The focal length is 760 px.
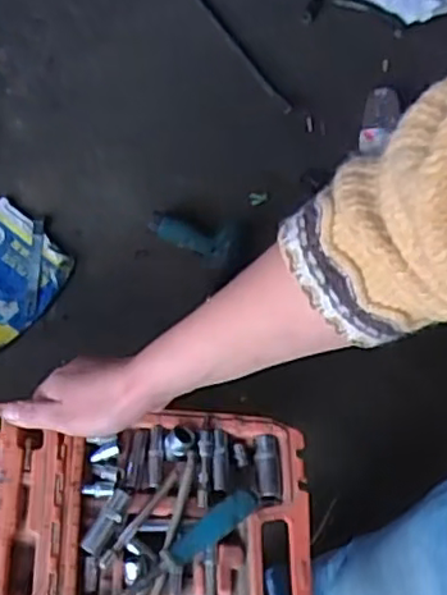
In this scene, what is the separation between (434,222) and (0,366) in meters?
1.077

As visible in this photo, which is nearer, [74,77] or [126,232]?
[126,232]

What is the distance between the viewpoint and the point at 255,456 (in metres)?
0.601

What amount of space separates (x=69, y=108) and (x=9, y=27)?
19.2cm

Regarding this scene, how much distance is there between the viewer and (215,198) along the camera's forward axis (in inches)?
58.80

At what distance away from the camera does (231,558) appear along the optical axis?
55.3cm

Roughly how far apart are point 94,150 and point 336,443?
2.472ft

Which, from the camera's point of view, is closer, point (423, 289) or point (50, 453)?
point (423, 289)

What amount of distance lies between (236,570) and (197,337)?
0.639 ft

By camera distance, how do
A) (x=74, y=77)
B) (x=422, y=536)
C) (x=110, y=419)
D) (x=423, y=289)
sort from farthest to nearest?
(x=74, y=77), (x=422, y=536), (x=110, y=419), (x=423, y=289)

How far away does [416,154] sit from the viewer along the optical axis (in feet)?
1.171

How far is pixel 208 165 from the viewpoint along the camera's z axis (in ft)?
5.398

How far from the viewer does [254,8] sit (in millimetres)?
1720

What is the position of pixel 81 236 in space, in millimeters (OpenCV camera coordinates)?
(-261, -111, 1395)

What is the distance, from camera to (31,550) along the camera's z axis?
52.7 centimetres

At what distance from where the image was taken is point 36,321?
134.8 cm

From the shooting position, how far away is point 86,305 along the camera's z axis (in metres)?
1.346

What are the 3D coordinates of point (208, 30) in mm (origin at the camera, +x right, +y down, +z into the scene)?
(-38, -556, 1682)

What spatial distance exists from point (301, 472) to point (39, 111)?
44.04 inches

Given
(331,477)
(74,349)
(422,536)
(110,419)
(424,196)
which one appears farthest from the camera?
(74,349)

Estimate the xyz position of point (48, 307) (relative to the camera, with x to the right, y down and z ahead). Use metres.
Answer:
(-0.313, 0.019, 1.341)

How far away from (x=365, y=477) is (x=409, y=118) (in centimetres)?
95.4
